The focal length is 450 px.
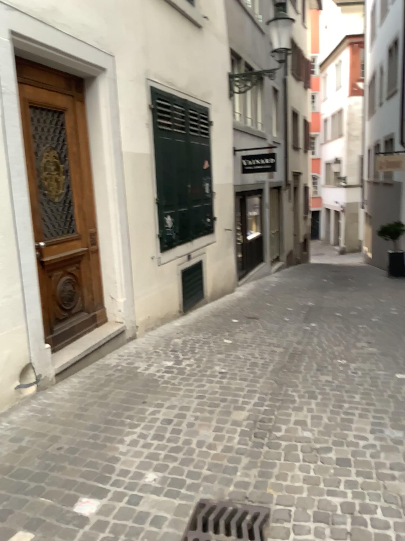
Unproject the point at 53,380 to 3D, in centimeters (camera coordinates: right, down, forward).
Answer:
(-127, 94, 375)

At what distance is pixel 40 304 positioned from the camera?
3920 mm

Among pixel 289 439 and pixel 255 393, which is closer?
pixel 289 439

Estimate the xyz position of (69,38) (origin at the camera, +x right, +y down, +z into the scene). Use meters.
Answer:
(-1.16, -2.00, 3.87)

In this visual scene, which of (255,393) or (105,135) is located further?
(105,135)

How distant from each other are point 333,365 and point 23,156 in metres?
3.18

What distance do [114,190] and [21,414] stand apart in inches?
95.6

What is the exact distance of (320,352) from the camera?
449 cm

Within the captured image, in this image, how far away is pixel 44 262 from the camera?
3990 mm

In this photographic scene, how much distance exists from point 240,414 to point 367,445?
34.8 inches

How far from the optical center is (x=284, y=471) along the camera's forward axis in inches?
98.3

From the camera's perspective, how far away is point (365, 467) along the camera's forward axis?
2469mm

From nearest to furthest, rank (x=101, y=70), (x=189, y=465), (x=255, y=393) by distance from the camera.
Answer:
(x=189, y=465) → (x=255, y=393) → (x=101, y=70)

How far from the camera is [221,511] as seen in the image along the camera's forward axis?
2244mm

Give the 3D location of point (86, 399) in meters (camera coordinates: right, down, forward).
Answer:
(-0.91, 1.01, 3.46)

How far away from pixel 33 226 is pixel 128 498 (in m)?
2.35

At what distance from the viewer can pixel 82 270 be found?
4582mm

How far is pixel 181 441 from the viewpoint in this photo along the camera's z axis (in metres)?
2.85

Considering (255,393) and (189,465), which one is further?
(255,393)

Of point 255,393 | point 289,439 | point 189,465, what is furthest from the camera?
point 255,393

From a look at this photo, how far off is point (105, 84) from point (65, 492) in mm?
3765

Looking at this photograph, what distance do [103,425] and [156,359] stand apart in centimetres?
135

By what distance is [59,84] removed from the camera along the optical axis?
4.15m
